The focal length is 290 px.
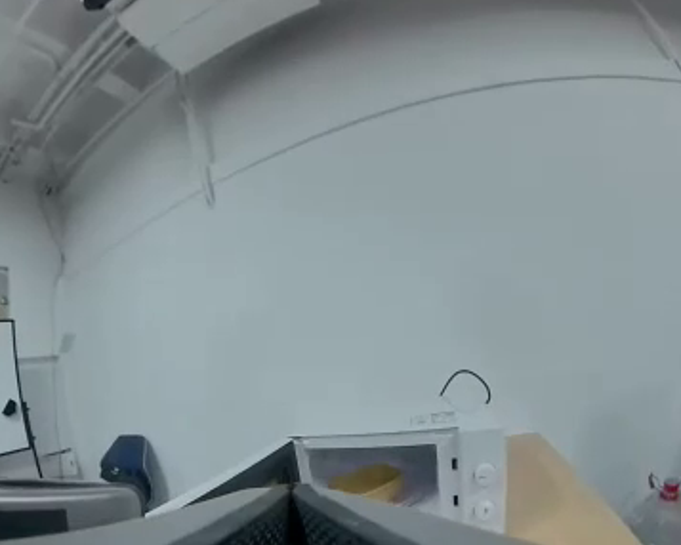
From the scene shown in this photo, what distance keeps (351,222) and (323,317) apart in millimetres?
389

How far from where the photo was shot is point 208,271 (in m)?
1.277

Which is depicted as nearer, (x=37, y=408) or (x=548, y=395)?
(x=548, y=395)

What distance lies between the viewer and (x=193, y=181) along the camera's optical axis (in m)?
1.397

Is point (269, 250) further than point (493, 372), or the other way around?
point (269, 250)

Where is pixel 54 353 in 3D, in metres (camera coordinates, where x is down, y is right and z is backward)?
(0.480, -2.079, -1.438)

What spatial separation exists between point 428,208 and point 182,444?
1597 mm

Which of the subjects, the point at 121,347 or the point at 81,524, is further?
the point at 121,347

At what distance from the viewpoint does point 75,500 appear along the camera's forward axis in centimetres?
6.8

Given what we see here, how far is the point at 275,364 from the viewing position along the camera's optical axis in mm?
1120

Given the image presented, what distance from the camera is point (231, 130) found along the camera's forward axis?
1.398m

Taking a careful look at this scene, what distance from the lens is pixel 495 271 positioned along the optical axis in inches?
39.12

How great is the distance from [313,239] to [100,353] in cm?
157.1

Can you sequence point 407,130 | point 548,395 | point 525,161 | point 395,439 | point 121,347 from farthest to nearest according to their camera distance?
point 121,347 > point 407,130 > point 525,161 > point 548,395 > point 395,439

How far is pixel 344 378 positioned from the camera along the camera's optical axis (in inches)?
41.15

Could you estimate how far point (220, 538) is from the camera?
50 mm

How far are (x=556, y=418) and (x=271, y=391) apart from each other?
111.2 cm

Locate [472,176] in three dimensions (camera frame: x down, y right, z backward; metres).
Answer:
(-0.371, 0.492, -1.072)

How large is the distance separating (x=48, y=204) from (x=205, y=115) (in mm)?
1605

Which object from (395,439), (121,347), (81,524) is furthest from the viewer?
(121,347)

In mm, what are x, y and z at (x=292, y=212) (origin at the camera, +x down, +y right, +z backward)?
(-257, -196, -1220)

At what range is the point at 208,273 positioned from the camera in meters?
1.275

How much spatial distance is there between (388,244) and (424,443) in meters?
0.760
